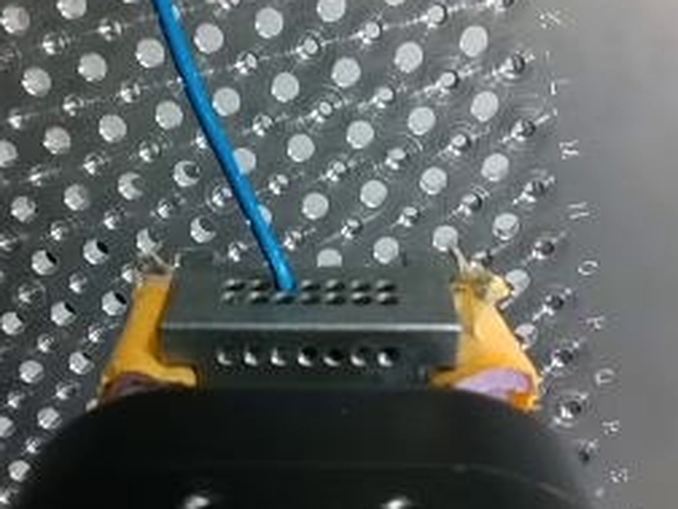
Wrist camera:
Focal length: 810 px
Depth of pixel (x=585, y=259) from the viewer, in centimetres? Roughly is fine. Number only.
27
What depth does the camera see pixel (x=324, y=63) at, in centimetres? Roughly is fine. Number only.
26
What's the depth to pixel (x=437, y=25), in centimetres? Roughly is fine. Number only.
25
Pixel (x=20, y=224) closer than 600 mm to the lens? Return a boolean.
true
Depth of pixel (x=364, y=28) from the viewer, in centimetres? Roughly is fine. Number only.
25
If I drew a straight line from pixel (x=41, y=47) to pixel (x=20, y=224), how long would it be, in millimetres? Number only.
62
